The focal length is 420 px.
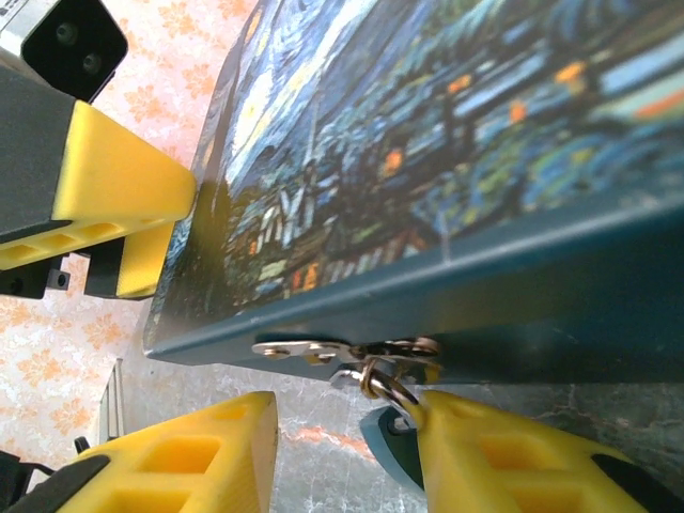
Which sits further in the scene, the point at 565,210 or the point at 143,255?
the point at 143,255

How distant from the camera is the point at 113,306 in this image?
0.65m

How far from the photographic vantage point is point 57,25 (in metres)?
0.17

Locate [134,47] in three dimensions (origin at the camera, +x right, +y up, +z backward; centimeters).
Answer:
(-31.8, 30.8, -62.0)

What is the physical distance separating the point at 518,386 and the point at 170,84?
0.70 meters

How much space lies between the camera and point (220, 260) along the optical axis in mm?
95

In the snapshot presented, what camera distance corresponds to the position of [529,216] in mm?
37

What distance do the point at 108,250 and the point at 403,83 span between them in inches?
7.35

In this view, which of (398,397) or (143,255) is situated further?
(143,255)

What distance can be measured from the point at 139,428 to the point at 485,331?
0.44 m

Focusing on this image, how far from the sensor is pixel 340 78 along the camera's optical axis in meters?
0.08

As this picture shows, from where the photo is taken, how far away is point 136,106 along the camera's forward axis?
631mm

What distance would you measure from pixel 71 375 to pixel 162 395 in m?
0.37

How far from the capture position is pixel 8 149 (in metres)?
0.11

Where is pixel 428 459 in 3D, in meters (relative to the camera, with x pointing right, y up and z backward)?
(0.017, -0.043, -0.086)

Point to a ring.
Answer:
(387, 383)

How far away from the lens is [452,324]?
5.6 centimetres
